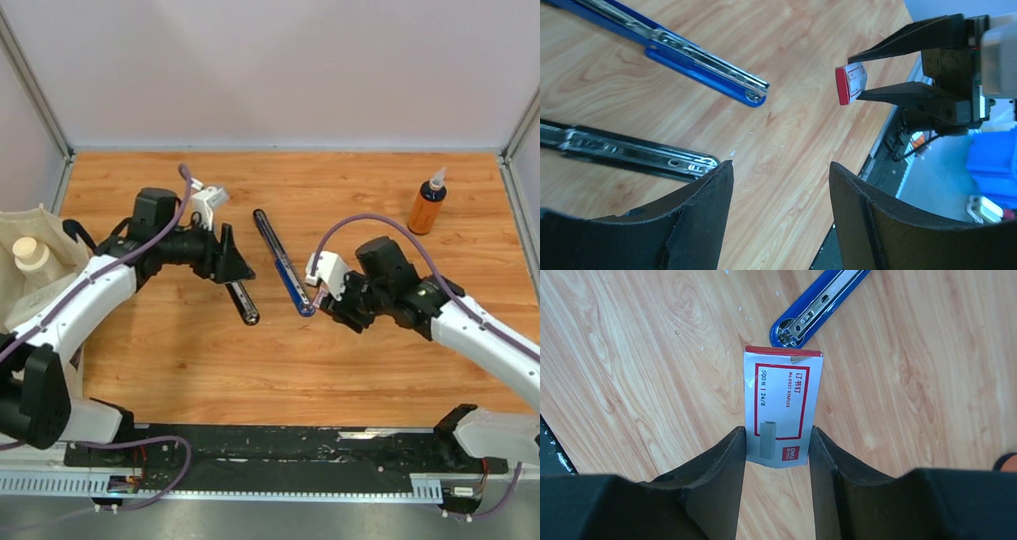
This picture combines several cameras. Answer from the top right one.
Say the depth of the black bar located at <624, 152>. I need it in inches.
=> Depth: 9 inches.
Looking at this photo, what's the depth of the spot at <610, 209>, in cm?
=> 24 centimeters, roughly.
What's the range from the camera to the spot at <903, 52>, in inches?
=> That's 9 inches.
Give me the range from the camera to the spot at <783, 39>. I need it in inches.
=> The depth is 15 inches.
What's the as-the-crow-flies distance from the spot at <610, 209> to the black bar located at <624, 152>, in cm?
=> ~6 centimeters
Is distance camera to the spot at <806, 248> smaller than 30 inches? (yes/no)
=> yes
